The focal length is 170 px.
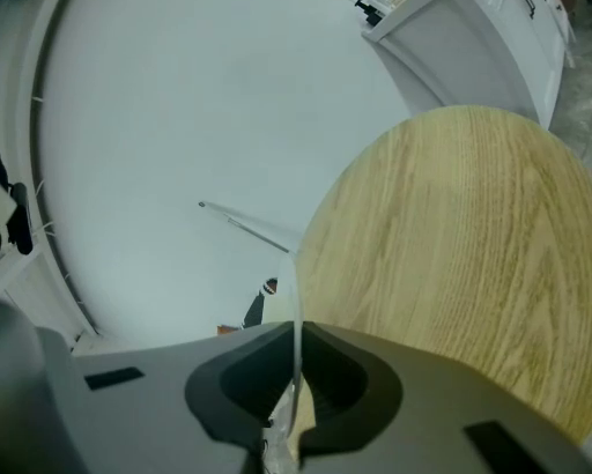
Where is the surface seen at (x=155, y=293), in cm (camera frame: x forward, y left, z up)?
(117.6, 113.8, -44.7)

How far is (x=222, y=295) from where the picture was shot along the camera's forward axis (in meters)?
1.181

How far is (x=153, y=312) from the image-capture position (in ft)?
4.355

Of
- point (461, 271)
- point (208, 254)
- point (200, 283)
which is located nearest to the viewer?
point (461, 271)

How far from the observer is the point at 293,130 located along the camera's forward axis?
26.16 inches

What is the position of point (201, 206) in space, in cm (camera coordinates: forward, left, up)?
(82.5, 47.6, 15.5)

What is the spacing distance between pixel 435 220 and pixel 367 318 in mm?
131

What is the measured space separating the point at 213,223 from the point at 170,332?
153.9 cm

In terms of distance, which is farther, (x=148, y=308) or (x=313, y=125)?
(x=148, y=308)

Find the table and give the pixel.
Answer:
(479, 259)

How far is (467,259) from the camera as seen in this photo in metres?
0.102

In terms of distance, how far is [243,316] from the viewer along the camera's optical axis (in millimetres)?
1319

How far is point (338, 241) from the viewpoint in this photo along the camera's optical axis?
0.326 metres

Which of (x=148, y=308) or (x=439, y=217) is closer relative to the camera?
(x=439, y=217)

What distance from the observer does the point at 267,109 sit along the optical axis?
616 mm

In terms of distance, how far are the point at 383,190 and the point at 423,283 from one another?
162mm

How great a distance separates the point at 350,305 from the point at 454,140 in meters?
0.241

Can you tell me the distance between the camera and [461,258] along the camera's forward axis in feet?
0.352
